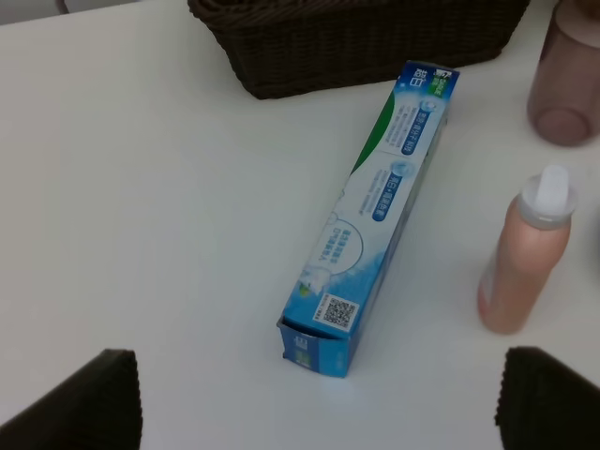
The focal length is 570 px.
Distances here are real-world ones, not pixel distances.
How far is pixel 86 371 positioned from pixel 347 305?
219 mm

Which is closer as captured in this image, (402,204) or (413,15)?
(402,204)

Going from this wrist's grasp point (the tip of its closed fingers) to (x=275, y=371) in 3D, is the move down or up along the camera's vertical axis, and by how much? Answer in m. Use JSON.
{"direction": "down", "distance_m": 0.059}

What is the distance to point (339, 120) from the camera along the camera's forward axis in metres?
0.48

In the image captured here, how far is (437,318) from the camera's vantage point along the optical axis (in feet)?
1.22

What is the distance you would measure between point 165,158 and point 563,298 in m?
0.31

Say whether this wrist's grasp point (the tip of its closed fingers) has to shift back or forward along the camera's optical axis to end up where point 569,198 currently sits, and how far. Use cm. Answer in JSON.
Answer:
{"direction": "forward", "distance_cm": 16.0}

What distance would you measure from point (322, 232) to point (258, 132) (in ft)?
0.53

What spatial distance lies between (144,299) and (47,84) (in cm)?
25.4

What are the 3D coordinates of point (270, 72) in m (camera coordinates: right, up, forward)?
(-0.029, 0.128, 0.469)

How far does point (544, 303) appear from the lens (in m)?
0.38

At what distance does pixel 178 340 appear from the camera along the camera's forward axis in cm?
37.2

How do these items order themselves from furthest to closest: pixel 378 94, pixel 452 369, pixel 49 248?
pixel 378 94 → pixel 49 248 → pixel 452 369

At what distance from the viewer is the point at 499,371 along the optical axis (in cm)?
35.0

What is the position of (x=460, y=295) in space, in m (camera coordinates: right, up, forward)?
(0.103, -0.045, 0.381)

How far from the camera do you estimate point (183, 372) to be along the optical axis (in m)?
0.36

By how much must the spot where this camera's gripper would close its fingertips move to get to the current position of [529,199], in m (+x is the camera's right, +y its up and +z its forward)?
(0.109, 0.045, 0.166)

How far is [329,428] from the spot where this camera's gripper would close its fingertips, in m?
0.23

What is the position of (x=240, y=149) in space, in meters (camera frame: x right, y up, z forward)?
(-0.054, 0.065, 0.466)

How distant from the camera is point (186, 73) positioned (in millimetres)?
522

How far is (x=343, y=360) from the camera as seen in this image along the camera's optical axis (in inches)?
12.87

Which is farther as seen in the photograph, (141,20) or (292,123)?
(141,20)

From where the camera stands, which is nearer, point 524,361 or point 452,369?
point 524,361

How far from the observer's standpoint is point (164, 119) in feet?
1.61

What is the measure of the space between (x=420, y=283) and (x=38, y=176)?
31.0 centimetres

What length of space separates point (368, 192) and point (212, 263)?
0.12m

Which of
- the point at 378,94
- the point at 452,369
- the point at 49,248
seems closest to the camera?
the point at 452,369
